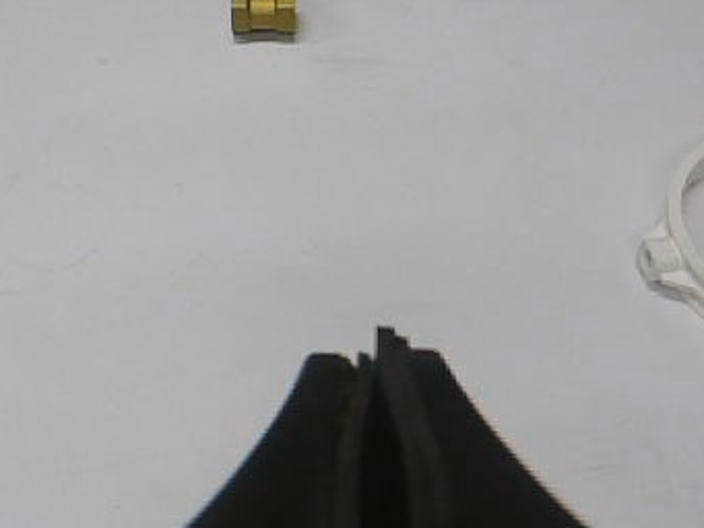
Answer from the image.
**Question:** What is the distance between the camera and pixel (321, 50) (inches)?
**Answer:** Roughly 20.6 inches

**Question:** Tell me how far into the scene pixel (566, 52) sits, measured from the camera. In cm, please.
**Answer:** Roughly 52.7 centimetres

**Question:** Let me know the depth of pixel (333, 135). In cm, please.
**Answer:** Roughly 48.4 centimetres

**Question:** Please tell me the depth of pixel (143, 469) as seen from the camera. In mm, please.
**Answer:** Roughly 373 millimetres

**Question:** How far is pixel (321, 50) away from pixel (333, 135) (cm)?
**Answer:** Roughly 6.3 centimetres

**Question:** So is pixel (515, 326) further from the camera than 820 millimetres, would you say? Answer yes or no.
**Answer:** No

